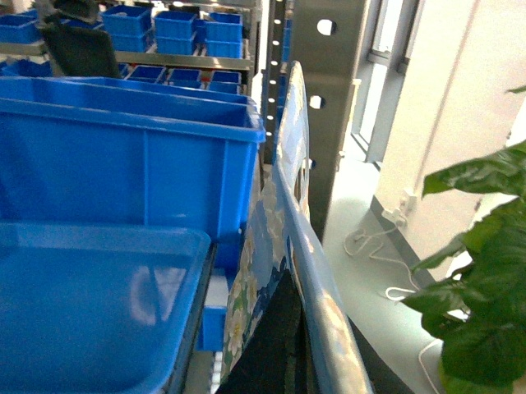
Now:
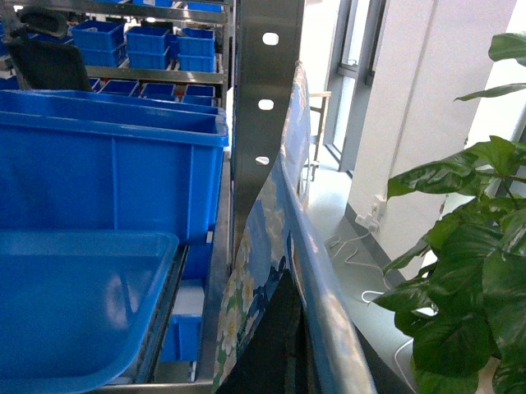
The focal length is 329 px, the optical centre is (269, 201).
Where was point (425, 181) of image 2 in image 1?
[466, 180]
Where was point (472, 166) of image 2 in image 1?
[520, 164]
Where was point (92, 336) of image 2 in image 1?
[123, 341]
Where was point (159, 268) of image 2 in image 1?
[191, 267]
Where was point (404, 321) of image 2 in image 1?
[432, 322]
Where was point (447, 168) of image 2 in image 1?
[491, 166]
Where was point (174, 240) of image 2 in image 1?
[205, 238]
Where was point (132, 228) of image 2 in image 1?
[163, 224]
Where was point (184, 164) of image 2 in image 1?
[218, 160]
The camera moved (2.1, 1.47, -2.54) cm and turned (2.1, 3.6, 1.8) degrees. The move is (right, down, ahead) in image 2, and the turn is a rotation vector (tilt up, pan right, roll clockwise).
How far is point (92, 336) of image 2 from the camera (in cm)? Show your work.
Match in image 1: (123, 341)
Lens distortion: small
Without the rotation = (123, 341) rotated by (-2.1, -3.6, -1.8) degrees = (100, 365)
Disparity in y = 365 - 336 = 29 px
Pixels from centre = 365 - 201 = 164 px
Depth = (focal length * move down - pixels from centre * move ahead) / disparity = (329 * 1.47 - 164 * (-2.54)) / 29 = (483.63 - (-416.56)) / 29 = 900.19 / 29 = 31.0 cm
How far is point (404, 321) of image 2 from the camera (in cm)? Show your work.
Match in image 1: (432, 322)
Lens distortion: small
Without the rotation = (432, 322) rotated by (-2.1, -3.6, -1.8) degrees = (413, 327)
Disparity in x = 413 - 404 = 9 px, too small to triangulate
Depth ~ 116.0 cm
